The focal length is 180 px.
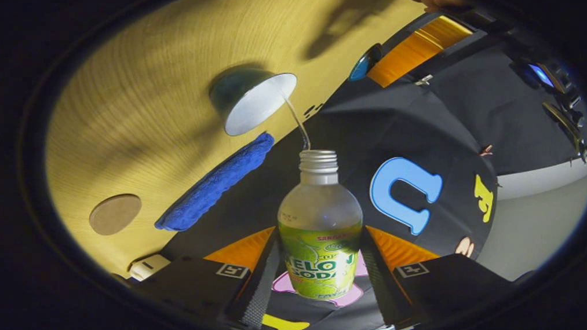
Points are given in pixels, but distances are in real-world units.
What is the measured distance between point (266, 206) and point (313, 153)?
398 millimetres

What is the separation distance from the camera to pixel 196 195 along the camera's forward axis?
28.9 cm

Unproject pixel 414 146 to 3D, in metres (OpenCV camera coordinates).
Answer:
(0.445, -0.085, 0.538)

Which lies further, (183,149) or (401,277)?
(183,149)

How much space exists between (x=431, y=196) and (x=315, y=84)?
24.11 inches

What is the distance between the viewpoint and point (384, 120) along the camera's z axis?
58.3cm

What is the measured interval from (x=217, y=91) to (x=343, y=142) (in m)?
0.598

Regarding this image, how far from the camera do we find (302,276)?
11.2 cm

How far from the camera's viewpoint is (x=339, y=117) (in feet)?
2.195

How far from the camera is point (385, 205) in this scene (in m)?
0.489

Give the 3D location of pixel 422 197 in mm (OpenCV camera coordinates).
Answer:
(486, 141, 521)

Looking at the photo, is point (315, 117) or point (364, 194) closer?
point (364, 194)

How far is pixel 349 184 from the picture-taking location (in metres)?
0.536

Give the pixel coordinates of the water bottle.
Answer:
(319, 225)

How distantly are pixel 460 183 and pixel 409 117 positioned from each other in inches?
15.14

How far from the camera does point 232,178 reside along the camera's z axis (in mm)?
357

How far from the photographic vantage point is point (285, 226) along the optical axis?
11.6 centimetres

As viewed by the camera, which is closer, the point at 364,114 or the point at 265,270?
the point at 265,270
